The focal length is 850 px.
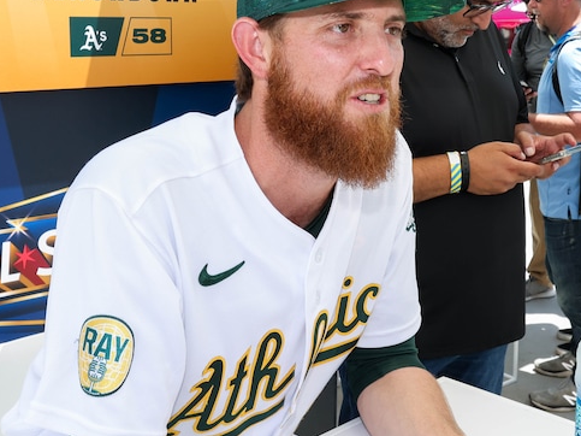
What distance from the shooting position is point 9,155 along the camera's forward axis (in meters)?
1.92

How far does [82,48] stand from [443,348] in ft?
4.11

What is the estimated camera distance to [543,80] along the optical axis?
13.5 feet

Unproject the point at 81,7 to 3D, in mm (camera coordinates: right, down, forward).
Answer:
(-454, -459, 1927)

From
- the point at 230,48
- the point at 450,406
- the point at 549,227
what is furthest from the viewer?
the point at 549,227

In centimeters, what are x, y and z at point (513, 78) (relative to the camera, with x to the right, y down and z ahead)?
(71, -45, 269)

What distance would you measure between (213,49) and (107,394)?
3.77 feet

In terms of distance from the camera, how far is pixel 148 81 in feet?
6.83

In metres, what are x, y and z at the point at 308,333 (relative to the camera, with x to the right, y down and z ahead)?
(0.03, 0.21, 1.53)

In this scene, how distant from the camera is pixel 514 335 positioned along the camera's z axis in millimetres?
2567

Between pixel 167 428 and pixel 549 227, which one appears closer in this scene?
pixel 167 428

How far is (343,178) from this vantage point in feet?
5.04

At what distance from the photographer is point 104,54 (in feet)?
6.53

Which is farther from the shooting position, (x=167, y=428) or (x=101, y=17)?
(x=101, y=17)

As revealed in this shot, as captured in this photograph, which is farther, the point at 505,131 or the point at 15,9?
the point at 505,131

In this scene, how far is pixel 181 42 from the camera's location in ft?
6.96

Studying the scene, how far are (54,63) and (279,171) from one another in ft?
2.17

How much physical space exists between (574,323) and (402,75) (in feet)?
7.82

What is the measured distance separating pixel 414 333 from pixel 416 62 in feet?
2.91

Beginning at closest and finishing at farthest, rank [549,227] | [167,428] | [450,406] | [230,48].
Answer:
[167,428]
[450,406]
[230,48]
[549,227]

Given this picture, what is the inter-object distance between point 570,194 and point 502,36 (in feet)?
5.16

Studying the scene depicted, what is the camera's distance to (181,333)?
1.35 meters

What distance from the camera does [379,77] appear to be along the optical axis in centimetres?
153
